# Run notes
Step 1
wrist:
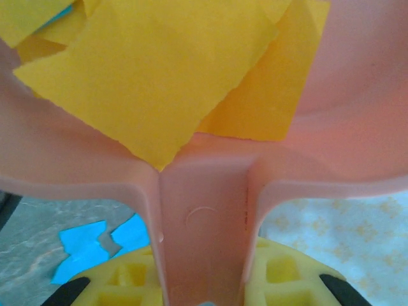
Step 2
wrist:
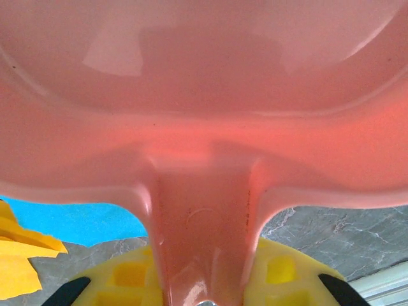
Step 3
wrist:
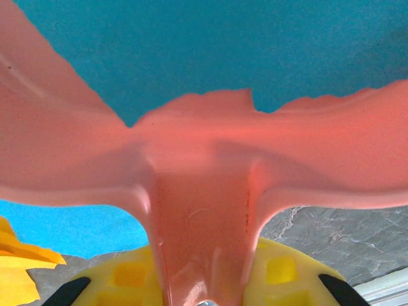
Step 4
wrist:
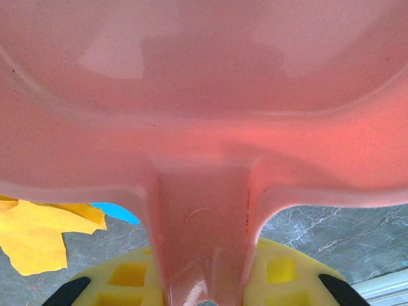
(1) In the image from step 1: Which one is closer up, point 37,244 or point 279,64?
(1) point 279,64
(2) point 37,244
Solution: (1) point 279,64
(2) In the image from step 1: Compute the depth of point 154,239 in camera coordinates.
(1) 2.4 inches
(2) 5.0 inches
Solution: (1) 2.4 inches
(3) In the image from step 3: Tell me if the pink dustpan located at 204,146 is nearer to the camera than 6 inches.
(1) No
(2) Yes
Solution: (2) Yes
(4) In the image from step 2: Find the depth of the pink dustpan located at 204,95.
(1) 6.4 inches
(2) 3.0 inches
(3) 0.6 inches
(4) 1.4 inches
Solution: (2) 3.0 inches
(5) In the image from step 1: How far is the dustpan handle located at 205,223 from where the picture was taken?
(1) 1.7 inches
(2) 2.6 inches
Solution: (2) 2.6 inches
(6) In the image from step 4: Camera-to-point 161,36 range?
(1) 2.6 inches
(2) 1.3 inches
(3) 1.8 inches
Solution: (1) 2.6 inches
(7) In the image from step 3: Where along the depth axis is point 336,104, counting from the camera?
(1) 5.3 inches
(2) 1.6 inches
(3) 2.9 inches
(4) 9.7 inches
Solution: (3) 2.9 inches
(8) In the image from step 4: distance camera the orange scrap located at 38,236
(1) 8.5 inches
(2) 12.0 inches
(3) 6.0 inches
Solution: (3) 6.0 inches
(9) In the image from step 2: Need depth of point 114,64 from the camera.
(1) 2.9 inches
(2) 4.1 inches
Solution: (1) 2.9 inches
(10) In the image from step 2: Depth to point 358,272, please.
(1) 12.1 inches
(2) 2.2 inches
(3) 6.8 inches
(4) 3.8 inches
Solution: (3) 6.8 inches
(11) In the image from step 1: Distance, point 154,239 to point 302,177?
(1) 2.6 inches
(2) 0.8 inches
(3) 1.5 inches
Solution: (3) 1.5 inches
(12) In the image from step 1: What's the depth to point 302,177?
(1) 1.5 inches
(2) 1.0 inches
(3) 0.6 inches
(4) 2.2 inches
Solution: (4) 2.2 inches
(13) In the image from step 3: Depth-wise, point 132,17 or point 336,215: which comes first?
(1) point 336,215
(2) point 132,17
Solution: (2) point 132,17
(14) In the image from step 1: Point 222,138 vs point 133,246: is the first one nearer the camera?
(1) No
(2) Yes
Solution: (2) Yes
